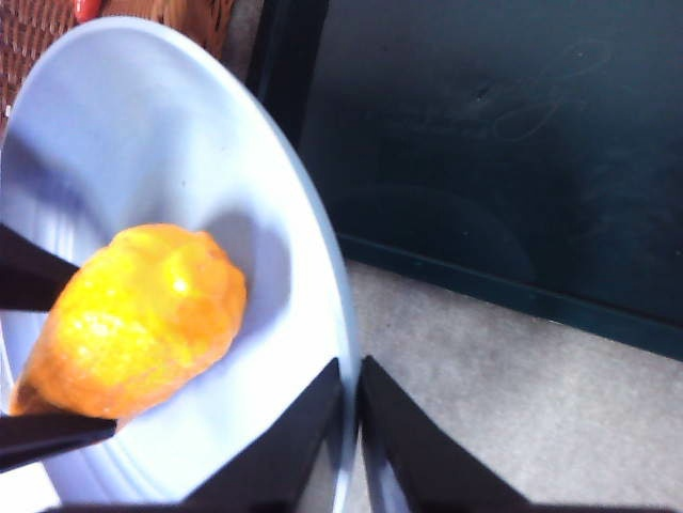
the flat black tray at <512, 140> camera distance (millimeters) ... 195
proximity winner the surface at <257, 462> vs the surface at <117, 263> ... surface at <257, 462>
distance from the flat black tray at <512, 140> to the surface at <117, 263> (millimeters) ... 152
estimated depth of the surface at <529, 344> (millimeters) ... 189
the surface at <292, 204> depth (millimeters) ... 101
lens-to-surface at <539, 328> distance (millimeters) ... 187
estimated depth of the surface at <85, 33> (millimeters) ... 136
